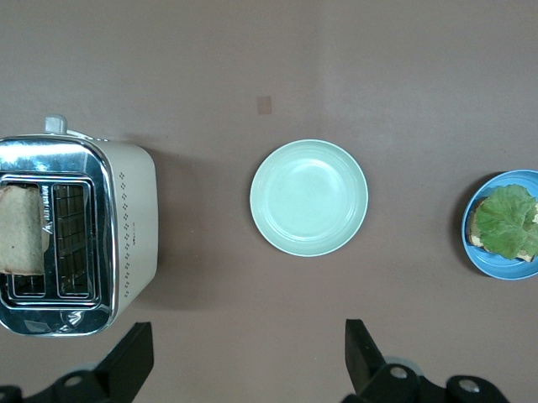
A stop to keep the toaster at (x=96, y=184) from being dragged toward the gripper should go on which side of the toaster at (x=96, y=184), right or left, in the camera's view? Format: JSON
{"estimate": "right"}
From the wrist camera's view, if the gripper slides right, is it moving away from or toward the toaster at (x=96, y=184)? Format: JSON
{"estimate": "away from"}
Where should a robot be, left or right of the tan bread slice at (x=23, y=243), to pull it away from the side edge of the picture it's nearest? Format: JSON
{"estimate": "right"}
